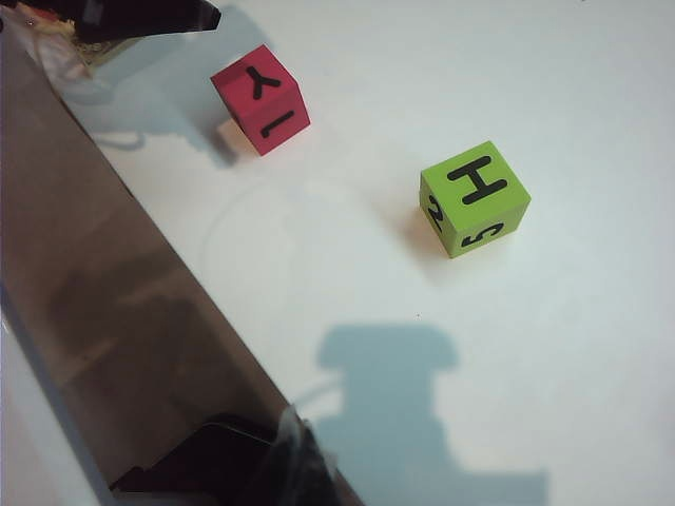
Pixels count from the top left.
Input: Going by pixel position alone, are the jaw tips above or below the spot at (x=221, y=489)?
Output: Above
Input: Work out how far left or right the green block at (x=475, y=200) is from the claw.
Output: 8.8 centimeters right
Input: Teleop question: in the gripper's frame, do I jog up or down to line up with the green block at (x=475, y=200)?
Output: Down
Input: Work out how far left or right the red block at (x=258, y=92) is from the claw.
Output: 6.1 centimeters left
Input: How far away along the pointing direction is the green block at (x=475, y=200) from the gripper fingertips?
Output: 21.7 centimeters
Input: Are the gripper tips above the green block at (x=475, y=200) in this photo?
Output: No
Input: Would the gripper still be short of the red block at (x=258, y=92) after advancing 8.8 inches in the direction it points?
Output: Yes
